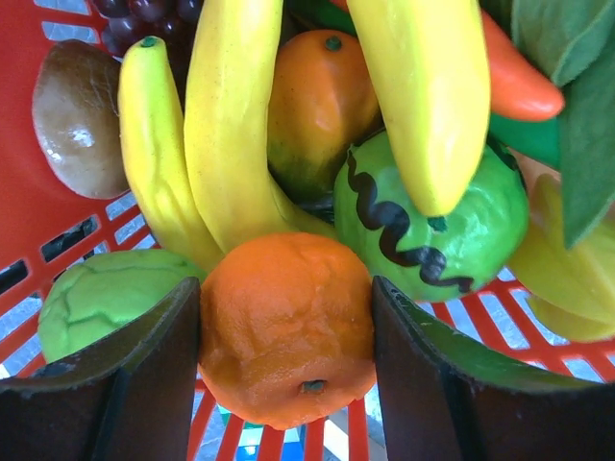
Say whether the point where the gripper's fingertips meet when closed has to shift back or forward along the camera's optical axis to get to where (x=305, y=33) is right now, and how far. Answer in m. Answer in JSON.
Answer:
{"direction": "forward", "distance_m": 0.026}

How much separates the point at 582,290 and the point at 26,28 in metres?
0.247

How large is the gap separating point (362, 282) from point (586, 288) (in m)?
0.080

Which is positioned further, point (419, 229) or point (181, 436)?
point (419, 229)

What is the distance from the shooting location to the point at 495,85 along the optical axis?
0.454ft

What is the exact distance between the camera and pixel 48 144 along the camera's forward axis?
173mm

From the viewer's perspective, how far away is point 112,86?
186 millimetres

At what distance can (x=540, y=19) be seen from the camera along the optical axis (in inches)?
4.99

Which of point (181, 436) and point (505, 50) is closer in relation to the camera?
point (181, 436)

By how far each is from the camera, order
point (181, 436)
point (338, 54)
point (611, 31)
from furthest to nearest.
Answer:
point (338, 54)
point (611, 31)
point (181, 436)

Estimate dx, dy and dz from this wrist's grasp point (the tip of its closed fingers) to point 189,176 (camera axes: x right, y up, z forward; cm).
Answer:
(-3.8, 4.0, 0.9)

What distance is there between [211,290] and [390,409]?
6.3cm

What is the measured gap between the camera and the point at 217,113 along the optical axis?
14.1 centimetres

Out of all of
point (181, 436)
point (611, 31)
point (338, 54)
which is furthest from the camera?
point (338, 54)

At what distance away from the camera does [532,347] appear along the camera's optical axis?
171mm

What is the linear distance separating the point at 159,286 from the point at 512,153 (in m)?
0.148

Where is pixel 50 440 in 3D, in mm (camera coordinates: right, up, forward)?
(-33, -27, 52)

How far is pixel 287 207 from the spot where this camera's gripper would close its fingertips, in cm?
4.0

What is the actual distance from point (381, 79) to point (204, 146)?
65 millimetres

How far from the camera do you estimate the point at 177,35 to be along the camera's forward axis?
188 millimetres

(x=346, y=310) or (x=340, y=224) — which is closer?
(x=346, y=310)

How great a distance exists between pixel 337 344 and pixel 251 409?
0.032 metres

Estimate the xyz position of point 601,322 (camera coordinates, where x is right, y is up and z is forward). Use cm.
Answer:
(10.0, -3.1, 14.3)

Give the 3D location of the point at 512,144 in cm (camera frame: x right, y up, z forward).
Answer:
(8.0, 3.4, 16.5)

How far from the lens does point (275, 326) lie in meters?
0.121

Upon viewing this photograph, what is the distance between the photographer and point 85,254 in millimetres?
201

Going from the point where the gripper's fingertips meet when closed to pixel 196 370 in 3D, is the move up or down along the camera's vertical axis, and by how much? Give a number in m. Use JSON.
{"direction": "down", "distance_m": 0.022}
